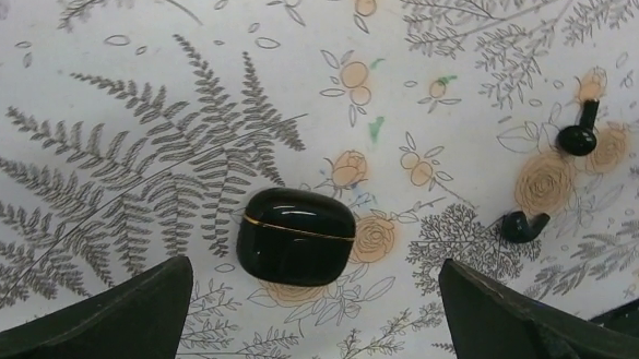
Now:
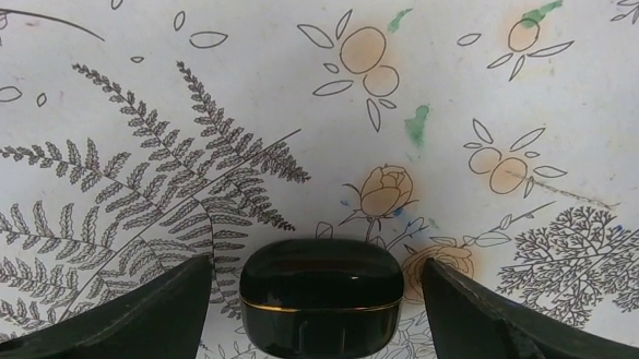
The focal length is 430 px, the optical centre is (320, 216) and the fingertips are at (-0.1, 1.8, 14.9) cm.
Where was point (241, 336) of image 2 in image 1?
[219, 274]
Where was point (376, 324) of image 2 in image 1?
[342, 255]
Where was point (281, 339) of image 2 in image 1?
[267, 259]
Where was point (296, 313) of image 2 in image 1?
[290, 232]
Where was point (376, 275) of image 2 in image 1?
[344, 221]
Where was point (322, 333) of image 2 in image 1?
[300, 258]
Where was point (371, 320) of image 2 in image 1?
[342, 249]
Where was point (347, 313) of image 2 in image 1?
[326, 239]
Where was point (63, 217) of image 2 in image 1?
[115, 141]
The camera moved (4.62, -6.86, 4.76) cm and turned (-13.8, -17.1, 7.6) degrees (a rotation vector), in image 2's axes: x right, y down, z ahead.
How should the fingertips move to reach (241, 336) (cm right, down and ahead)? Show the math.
In image 1: (219, 274)
Lens distortion: small
With the camera's turn undone = (219, 274) rotated by (13.8, 17.1, -7.6) degrees = (351, 173)
Disparity in y = 173 - 336 = -163 px
Pixels from centre = 173 - 216 = -43 px
Depth = (focal length · move down - pixels from centre · move ahead) / disparity = (430 · (-6.86) - (-43) · 4.76) / (-163) = (-2949.8 - (-204.68)) / (-163) = -2745.12 / (-163) = 16.8 cm
Right of the camera = (x - centre x) · depth / focal length = (241 - 320) · 16.8 / 430 = -3.1 cm
Down from the camera = (y - centre y) · depth / focal length = (336 - 216) · 16.8 / 430 = 4.7 cm
From the fingertips = (right, down, depth) - fingertips = (-3.1, 4.7, 16.8) - (-0.1, 1.8, 14.9) = (-3.0, 2.9, 1.9) cm
Would the fingertips close on that exact spot? no
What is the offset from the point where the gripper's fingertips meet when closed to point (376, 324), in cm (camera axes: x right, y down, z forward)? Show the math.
In image 1: (342, 255)
Lens distortion: small
With the camera's turn undone = (342, 255) rotated by (13.8, 17.1, -7.6) degrees = (476, 137)
Disparity in y = 137 - 324 = -187 px
Pixels from centre = 137 - 216 = -79 px
Depth = (focal length · move down - pixels from centre · move ahead) / disparity = (430 · (-6.86) - (-79) · 4.76) / (-187) = (-2949.8 - (-376.04)) / (-187) = -2573.76 / (-187) = 13.8 cm
Right of the camera = (x - centre x) · depth / focal length = (376 - 320) · 13.8 / 430 = 1.8 cm
Down from the camera = (y - centre y) · depth / focal length = (324 - 216) · 13.8 / 430 = 3.5 cm
From the fingertips = (right, down, depth) - fingertips = (1.8, 3.5, 13.8) - (-0.1, 1.8, 14.9) = (1.9, 1.7, -1.1) cm
Would the fingertips close on that exact spot? yes
